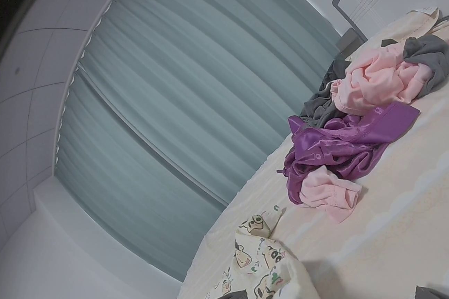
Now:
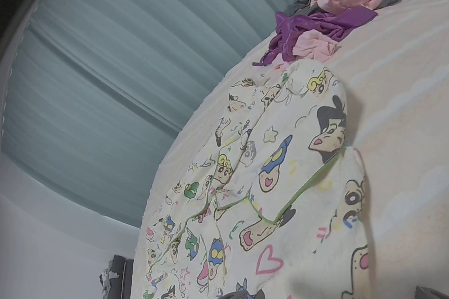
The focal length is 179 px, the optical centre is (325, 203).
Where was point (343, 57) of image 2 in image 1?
[368, 230]
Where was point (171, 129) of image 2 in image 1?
[218, 202]
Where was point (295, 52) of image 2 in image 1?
[303, 200]
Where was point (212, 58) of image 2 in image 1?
[255, 138]
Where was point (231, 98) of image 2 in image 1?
[236, 246]
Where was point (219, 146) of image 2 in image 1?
out of view
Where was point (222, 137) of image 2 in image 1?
out of view
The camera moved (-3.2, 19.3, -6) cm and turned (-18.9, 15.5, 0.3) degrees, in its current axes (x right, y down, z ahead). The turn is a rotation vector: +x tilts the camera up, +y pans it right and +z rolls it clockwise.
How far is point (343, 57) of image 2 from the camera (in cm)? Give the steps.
In image 1: (368, 230)
Lens distortion: too large to triangulate
Depth by eye: about 22.5 cm
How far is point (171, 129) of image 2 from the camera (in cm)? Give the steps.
In image 1: (218, 202)
Lens distortion: too large to triangulate
Depth by eye: about 117.7 cm
